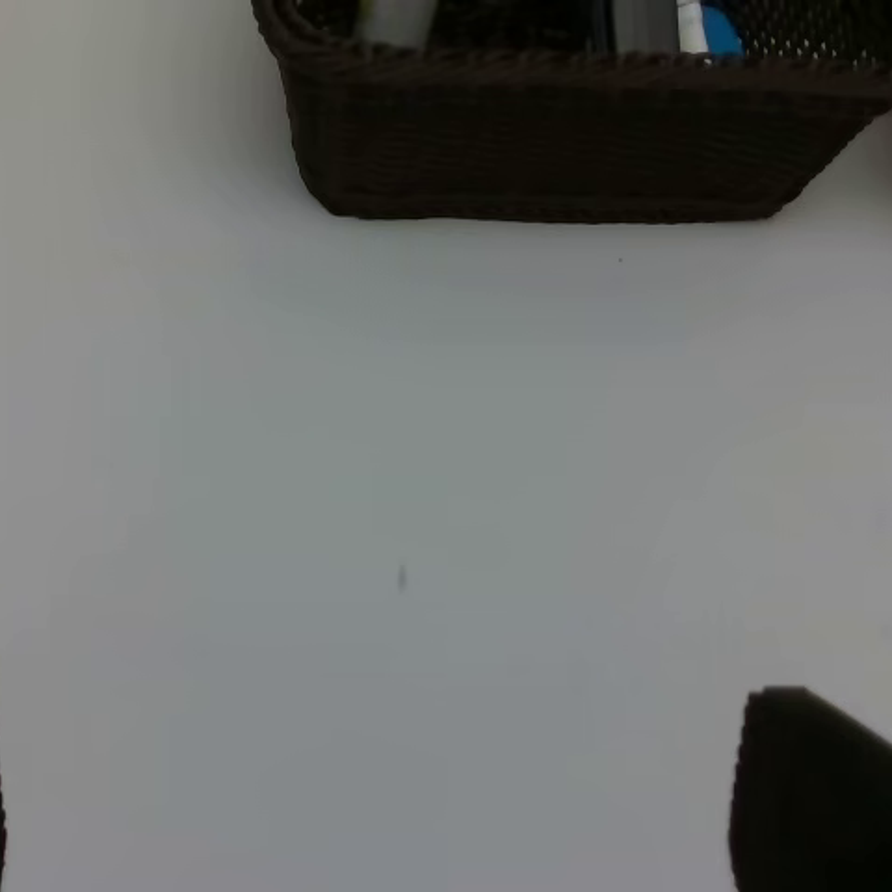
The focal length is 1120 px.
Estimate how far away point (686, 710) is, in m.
0.395
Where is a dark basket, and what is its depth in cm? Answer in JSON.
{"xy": [552, 140], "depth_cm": 47.8}
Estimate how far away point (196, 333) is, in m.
0.476
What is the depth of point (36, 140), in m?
0.541
